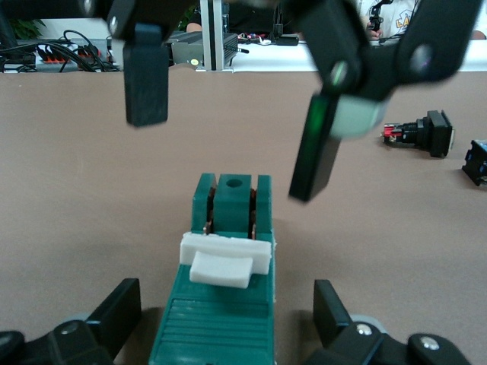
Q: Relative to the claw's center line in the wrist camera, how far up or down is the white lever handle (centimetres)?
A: up by 3.6
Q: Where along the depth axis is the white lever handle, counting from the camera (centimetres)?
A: 12.1
